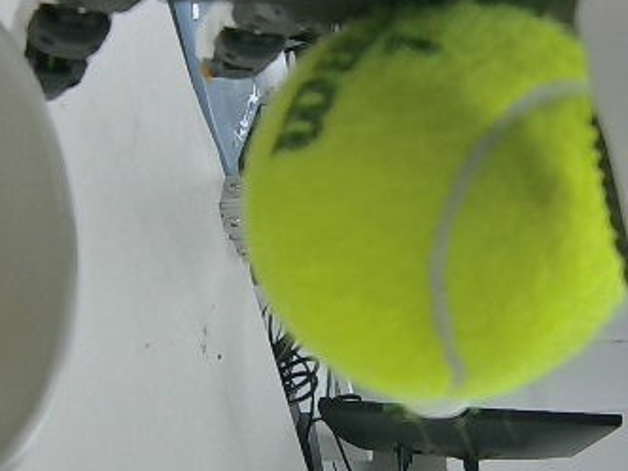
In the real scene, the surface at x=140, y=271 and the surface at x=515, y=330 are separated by 40.5 centimetres, point to point.
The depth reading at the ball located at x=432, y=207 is 10.3 centimetres.
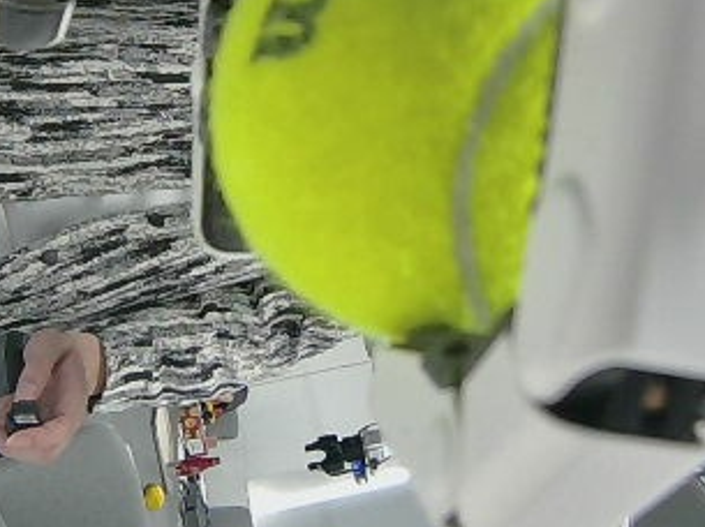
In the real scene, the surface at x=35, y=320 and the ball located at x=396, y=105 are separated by 96.4 centimetres, point to point.
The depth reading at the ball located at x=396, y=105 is 10.2 centimetres.
